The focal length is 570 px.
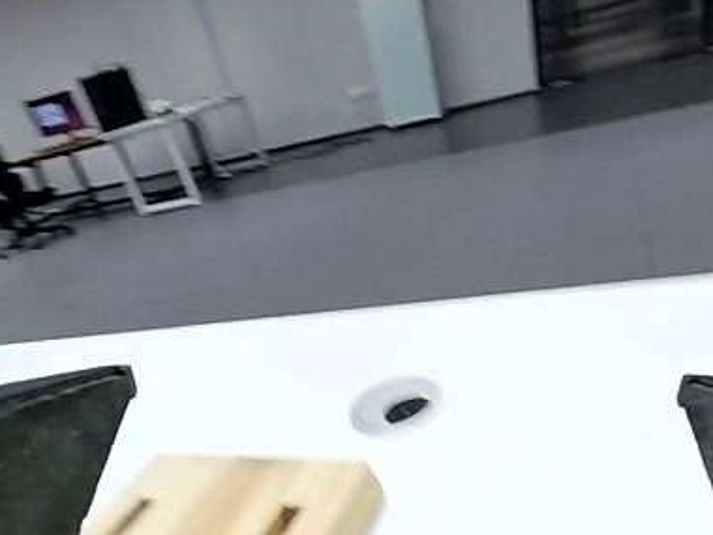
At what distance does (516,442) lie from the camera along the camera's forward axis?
11.09 inches

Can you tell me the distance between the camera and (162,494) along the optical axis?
30.1cm

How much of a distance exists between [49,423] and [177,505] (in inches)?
9.40

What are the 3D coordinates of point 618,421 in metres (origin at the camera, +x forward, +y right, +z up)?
(0.273, 0.134, -0.078)

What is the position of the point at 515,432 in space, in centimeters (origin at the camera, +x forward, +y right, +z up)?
(28.8, 8.4, -8.8)

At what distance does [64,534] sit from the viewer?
7.8 cm

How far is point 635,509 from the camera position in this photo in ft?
0.73

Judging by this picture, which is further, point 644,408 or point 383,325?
point 383,325

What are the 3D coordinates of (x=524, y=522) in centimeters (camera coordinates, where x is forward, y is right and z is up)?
(23.3, 7.4, -11.2)

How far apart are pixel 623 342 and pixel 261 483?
228mm

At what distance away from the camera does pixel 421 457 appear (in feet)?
0.96

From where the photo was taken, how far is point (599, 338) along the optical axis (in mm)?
346

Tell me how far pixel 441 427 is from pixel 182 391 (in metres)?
0.22

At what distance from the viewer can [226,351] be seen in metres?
0.49

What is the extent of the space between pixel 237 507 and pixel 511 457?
138mm

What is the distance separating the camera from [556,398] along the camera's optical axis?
1.001ft

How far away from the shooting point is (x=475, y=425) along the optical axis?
0.993ft

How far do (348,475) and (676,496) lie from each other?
0.485 ft

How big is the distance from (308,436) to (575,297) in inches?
8.49
